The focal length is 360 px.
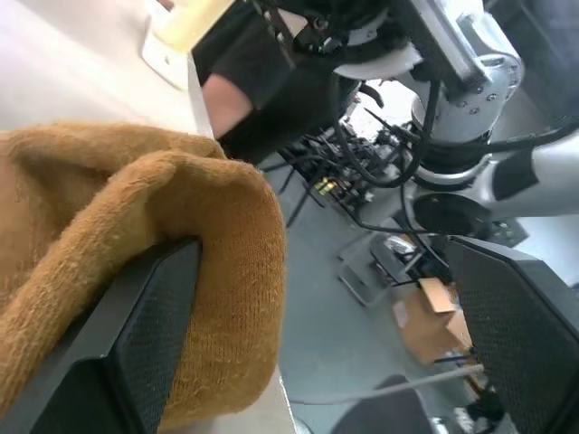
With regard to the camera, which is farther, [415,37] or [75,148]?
[415,37]

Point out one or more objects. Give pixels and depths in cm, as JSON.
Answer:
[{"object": "mustard sock", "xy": [137, 234], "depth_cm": 7.7}]

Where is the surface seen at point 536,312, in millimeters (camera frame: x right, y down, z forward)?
(46, 17, 65)

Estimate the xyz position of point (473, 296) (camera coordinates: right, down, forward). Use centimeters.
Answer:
(4.5, 1.9, 8.7)

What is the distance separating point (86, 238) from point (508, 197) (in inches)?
12.50

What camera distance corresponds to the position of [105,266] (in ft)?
0.219

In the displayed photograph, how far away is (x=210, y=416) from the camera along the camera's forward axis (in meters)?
0.100

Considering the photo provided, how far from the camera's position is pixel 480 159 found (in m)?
0.270

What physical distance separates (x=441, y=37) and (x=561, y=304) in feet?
0.255

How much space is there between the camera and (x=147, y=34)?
1.114 ft

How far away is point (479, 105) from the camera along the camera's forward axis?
0.219m

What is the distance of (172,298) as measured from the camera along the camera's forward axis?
78 mm

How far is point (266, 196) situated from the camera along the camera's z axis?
0.097m

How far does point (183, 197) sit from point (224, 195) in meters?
0.011

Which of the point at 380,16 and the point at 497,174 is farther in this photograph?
the point at 497,174

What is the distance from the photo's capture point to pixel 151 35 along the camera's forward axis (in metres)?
0.346

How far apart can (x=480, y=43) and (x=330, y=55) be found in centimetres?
9.5

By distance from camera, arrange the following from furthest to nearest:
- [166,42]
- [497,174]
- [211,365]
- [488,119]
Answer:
[166,42]
[497,174]
[488,119]
[211,365]
